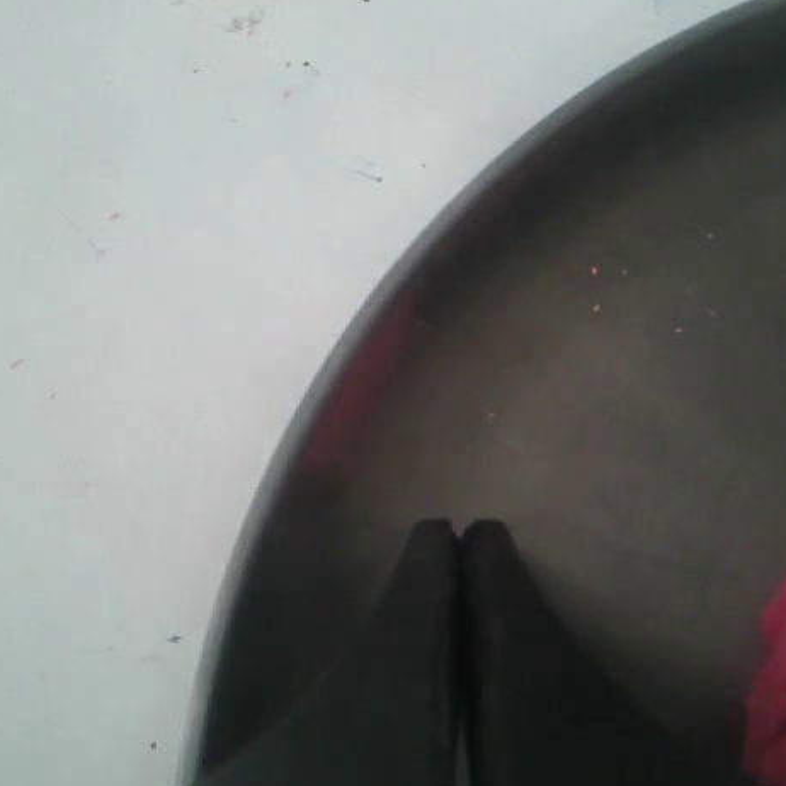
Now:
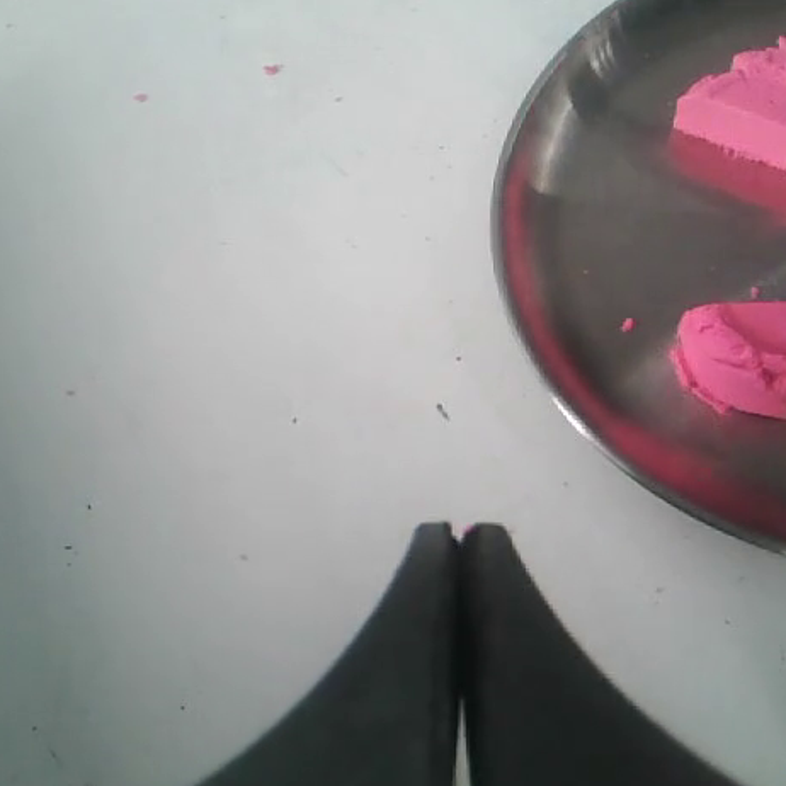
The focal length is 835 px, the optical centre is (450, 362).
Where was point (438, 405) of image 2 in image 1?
out of view
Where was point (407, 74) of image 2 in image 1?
[101, 411]
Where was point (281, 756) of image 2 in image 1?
on the gripper
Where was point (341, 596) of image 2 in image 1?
out of view
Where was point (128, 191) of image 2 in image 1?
out of view
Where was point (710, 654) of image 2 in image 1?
out of view
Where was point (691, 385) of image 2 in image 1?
out of view
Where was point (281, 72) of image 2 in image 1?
out of view
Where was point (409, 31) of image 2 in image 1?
[102, 296]
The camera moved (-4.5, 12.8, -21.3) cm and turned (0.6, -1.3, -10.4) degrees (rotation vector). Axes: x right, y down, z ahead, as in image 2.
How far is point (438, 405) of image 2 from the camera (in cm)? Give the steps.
Match in image 1: out of view, so can't triangulate
Estimated depth ≈ 30.7 cm
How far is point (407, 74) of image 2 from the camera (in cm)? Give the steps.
Match in image 1: (101, 411)
Lens distortion: small
Corrected for the turn = (101, 411) rotated by (-0.6, 1.3, 10.4) degrees = (119, 358)
Shift in x = 119 - 407 = -288 px
Pixels from centre = 119 - 450 = -331 px
Depth = (focal length × move right - pixels from centre × move ahead) / shift = (835 × (-4.5) - (-331) × (-21.3)) / (-288) = (-3757.5 - 7050.3) / (-288) = -10807.8 / (-288) = 37.5 cm
